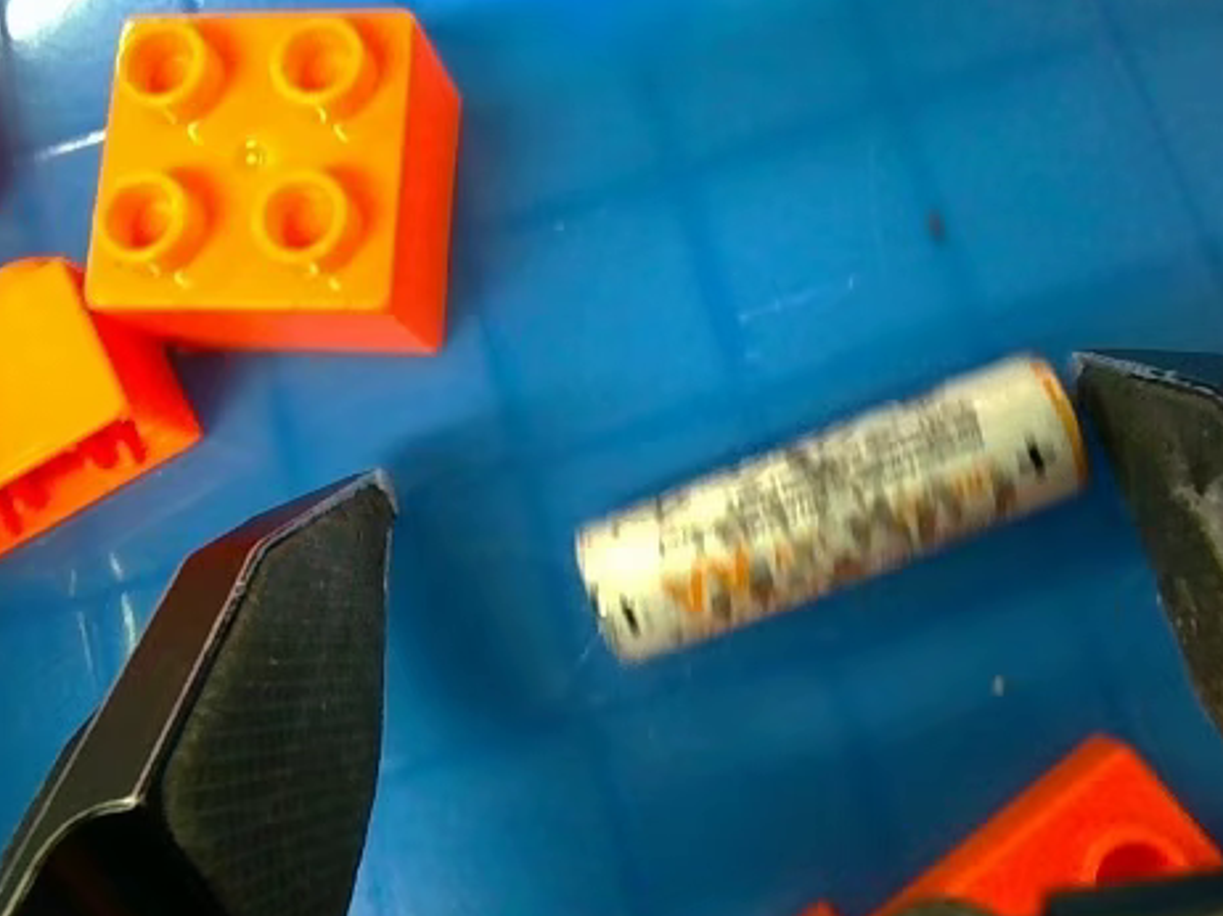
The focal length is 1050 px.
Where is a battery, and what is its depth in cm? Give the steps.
Position in the image: (829, 504)
Edges: (590, 603), (1074, 415)
Size in the image = sqrt((1074 - 590)^2 + (603 - 415)^2) = 519 px
True size: about 4.8 cm
Depth = focal length * true size / size in the image = 1050 * 4.8 / 519 = 9.7 cm
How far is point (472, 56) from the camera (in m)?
0.119
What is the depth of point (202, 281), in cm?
9.7
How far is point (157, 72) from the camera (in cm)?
10.2
